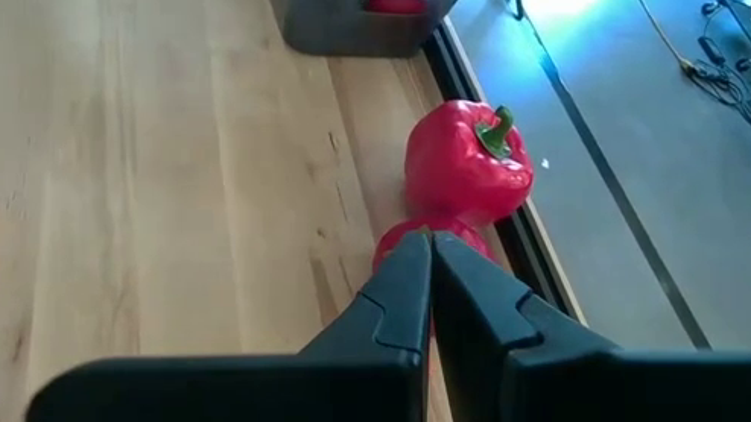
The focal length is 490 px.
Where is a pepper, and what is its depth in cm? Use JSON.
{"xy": [467, 161], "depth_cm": 28.0}
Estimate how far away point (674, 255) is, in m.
1.74
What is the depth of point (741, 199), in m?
2.09
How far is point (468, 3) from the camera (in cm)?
220.3
